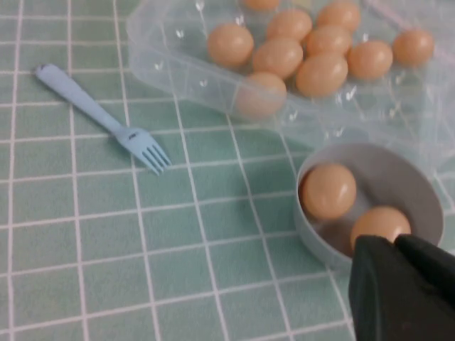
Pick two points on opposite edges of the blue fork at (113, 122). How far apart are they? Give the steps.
Actual size ≈ 14.2 cm
Edge pixels: (43, 65), (168, 166)
Size in pixels = √((168 - 43)² + (166 - 65)²) = 161 px
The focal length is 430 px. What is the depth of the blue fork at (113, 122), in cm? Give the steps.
Depth = focal length × actual size / size in pixels = 430 × 14.2 / 161 = 37.9 cm
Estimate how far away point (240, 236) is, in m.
0.335
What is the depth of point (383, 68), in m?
0.417
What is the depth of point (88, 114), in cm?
36.8
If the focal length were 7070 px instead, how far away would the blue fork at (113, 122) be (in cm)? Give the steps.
Depth = focal length × actual size / size in pixels = 7070 × 14.2 / 161 = 623.6 cm
